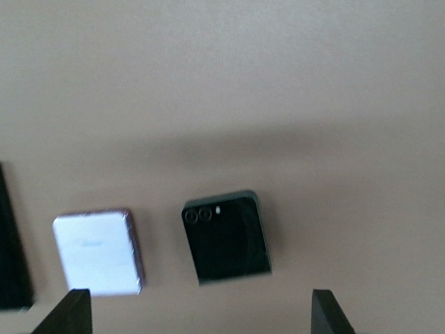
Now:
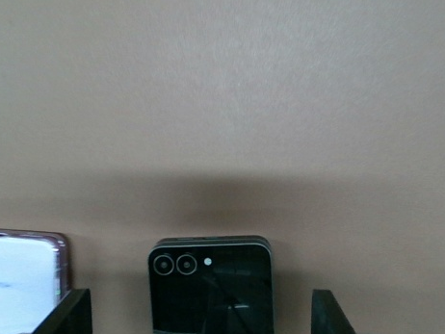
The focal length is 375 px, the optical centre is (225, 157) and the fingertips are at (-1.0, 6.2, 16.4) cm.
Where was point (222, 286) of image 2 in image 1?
[229, 224]
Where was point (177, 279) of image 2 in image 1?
[201, 224]
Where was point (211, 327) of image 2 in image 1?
[227, 249]
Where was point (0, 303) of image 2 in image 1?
[97, 255]
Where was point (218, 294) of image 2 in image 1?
[228, 229]
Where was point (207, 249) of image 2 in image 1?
[216, 204]
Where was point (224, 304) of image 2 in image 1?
[233, 235]
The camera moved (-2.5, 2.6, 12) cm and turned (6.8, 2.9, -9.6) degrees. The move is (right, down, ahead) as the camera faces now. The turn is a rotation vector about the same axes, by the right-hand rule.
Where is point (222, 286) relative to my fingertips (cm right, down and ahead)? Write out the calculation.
Match in image 1: (229, 224)
Lens distortion: small
With the camera's turn undone = (229, 224) rotated by (-6.8, -2.9, 9.6) degrees = (195, 269)
Parallax in x = 195 − 222 = -27 px
Pixels from centre = 195 − 225 = -30 px
Depth = (focal length × move right − pixels from centre × move ahead) / parallax = (375 × (-2.5) − (-30) × 12) / (-27) = (-937.5 − (-360)) / (-27) = -577.5 / (-27) = 21.4 cm
Right of the camera = (x − centre x) × depth / focal length = (222 − 225) × 21.4 / 375 = -0.2 cm
Down from the camera = (y − centre y) × depth / focal length = (286 − 157) × 21.4 / 375 = 7.4 cm
Offset = (right, down, depth) − fingertips = (-0.2, 7.4, 21.4) − (-1.0, 6.2, 16.4) = (0.8, 1.2, 5.0) cm
Would closing now pinch that exact spot? no
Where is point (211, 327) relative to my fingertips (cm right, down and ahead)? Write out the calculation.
Match in image 1: (227, 249)
Lens distortion: small
With the camera's turn undone = (227, 249) rotated by (-6.8, -2.9, 9.6) degrees = (188, 295)
Parallax in y = 295 − 327 = -32 px
Pixels from centre = 295 − 157 = 138 px
Depth = (focal length × move down − pixels from centre × move ahead) / parallax = (375 × 2.6 − 138 × 12) / (-32) = (975 − 1656) / (-32) = -681 / (-32) = 21.3 cm
Right of the camera = (x − centre x) × depth / focal length = (211 − 225) × 21.3 / 375 = -0.8 cm
Down from the camera = (y − centre y) × depth / focal length = (327 − 157) × 21.3 / 375 = 9.7 cm
Offset = (right, down, depth) − fingertips = (-0.8, 9.7, 21.3) − (-1.0, 6.2, 16.4) = (0.2, 3.5, 4.9) cm
Would closing now pinch that exact spot? no
